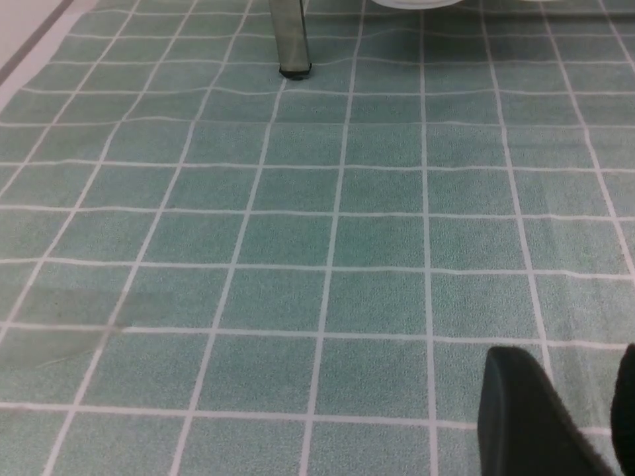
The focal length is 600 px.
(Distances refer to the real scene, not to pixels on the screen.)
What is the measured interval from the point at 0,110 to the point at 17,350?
7.48 inches

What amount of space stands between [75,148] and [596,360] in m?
0.281

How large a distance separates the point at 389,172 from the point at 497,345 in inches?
4.49

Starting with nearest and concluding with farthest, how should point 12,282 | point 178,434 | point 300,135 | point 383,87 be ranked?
point 178,434, point 12,282, point 300,135, point 383,87

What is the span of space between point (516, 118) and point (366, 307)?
0.160 metres

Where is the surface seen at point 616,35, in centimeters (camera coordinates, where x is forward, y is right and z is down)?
(39.7, 20.0, -13.6)

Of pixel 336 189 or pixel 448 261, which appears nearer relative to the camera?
pixel 448 261

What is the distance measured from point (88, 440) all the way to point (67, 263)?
0.302 feet

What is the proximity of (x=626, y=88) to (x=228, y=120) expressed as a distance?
0.772ft

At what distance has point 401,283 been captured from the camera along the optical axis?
25.3 centimetres

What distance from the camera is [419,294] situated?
24.8 cm

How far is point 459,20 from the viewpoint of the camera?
16.60 inches

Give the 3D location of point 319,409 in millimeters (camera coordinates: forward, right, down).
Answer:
(213, 1, 62)

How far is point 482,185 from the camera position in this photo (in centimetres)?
29.5

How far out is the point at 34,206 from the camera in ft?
0.994

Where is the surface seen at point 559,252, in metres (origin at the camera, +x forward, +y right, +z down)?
(0.260, 0.107, 0.006)

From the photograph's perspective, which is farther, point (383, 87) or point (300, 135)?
point (383, 87)

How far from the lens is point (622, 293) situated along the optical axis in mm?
242

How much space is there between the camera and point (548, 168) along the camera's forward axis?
0.990ft

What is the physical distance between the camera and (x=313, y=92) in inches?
14.35

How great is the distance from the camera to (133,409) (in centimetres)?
21.9

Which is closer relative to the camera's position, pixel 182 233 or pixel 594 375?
pixel 594 375

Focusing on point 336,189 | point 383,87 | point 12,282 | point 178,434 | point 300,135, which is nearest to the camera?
point 178,434
